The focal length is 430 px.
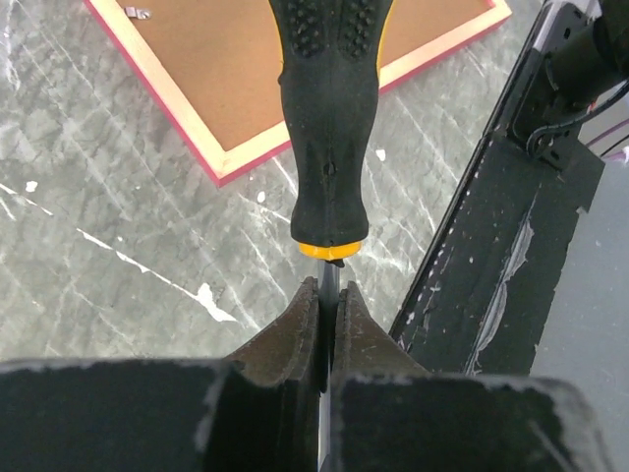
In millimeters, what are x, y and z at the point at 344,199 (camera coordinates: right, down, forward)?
(7, -9, 100)

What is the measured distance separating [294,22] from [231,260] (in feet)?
0.762

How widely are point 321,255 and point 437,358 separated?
0.252 m

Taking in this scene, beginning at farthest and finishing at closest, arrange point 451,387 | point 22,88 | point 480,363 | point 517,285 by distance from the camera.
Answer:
point 517,285 > point 480,363 > point 22,88 > point 451,387

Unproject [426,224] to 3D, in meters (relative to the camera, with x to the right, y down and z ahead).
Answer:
(0.093, -0.009, 0.345)

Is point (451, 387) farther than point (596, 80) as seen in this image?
No

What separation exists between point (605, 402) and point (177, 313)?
36.5 cm

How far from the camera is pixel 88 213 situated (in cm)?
28.5

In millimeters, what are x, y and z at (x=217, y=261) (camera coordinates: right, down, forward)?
(-65, 17, 298)

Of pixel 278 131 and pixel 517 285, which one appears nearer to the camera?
pixel 278 131

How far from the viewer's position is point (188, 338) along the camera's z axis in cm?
28.3

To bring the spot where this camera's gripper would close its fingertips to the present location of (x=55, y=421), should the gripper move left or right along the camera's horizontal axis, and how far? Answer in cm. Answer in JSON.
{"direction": "left", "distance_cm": 2.7}

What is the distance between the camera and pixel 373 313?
0.318m

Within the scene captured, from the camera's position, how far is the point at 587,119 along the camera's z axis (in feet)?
1.291

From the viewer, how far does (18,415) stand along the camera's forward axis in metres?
0.034

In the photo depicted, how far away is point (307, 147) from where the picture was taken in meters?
0.094

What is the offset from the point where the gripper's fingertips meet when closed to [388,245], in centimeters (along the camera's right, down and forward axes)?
(5.2, -1.1, 18.4)

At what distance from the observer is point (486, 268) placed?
0.349 m

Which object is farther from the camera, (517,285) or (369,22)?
(517,285)

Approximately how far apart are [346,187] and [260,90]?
0.248 meters

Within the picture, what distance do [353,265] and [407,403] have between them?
29.1cm

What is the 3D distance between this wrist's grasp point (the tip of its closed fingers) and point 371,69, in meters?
0.082

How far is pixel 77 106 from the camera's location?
298 mm

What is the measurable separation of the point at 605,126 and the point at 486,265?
22.8 centimetres

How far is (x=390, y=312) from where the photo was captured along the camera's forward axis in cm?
32.1

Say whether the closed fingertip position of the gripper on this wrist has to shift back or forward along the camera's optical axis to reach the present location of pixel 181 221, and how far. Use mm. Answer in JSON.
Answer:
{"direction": "forward", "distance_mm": 149}

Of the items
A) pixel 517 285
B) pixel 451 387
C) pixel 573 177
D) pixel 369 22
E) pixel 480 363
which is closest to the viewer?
pixel 451 387
